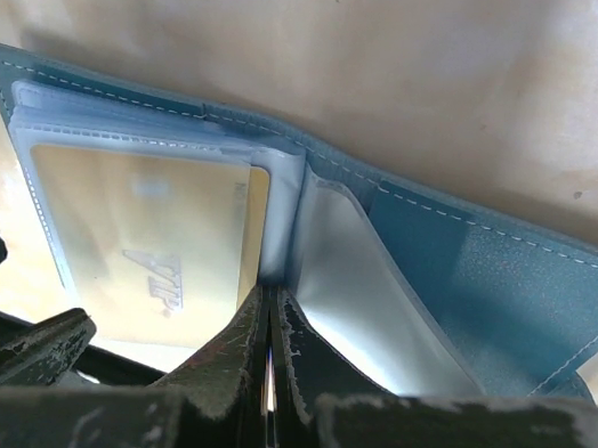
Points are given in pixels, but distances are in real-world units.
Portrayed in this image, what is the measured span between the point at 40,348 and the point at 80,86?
0.062 meters

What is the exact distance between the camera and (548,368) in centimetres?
12.3

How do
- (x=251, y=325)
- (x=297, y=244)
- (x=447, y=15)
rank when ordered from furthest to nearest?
(x=297, y=244) > (x=251, y=325) > (x=447, y=15)

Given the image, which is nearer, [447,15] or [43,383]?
[447,15]

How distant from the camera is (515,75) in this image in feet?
0.287

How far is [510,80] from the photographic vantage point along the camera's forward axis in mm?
88

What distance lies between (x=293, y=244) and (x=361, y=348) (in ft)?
0.108

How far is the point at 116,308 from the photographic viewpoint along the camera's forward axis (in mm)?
157

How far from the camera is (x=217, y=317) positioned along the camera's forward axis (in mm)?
152

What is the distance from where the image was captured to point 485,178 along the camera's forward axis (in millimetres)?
103

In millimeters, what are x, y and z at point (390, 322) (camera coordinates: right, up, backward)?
(22, -24, -119)

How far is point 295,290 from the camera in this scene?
13.4cm

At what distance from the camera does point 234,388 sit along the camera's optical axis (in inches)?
2.91

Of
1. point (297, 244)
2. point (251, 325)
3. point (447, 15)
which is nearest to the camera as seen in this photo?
point (447, 15)

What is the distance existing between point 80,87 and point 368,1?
69 millimetres

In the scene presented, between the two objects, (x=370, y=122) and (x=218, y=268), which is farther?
(x=218, y=268)

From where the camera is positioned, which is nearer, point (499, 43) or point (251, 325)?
point (499, 43)

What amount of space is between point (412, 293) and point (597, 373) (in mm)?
59

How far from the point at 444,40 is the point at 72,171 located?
8.9 cm

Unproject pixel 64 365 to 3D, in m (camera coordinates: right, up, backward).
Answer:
(-0.062, -0.037, -0.127)

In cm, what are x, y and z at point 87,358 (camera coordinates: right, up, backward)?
(-11.5, -7.3, -26.3)

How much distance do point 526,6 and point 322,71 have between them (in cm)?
3.8

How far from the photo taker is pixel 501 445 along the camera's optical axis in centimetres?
3.2
